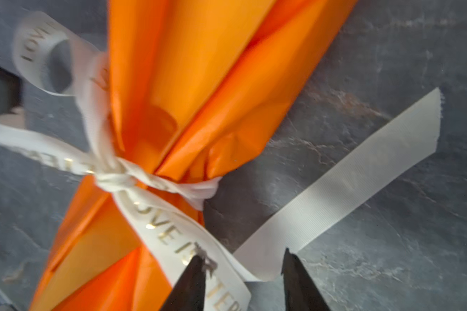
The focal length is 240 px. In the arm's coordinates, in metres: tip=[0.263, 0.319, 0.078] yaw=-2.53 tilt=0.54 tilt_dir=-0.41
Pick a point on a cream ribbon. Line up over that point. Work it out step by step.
Cream ribbon: pixel (117, 177)
Spot straight below the gripper: (271, 211)
Gap right in the image ~ -0.058 m
Gap up in the image ~ 0.031 m
Image right, in the arm's axes = (cos(yaw), sin(yaw)) = (cos(-2.53), sin(-2.53)) = (-0.819, -0.574)
Image up, in the arm's axes = (-sin(yaw), cos(yaw)) = (0.574, -0.819)
Move = gap right * image right + gap up * image up = -0.058 * (-0.819, -0.574) + 0.031 * (0.574, -0.819) = (0.065, 0.008) m
New position = tip + move = (0.263, 0.319) + (0.065, 0.008) = (0.328, 0.327) m
Length of the move = sqrt(0.065**2 + 0.008**2) = 0.065 m
Already lined up (within 0.02 m)? 0.065 >= 0.02, so no
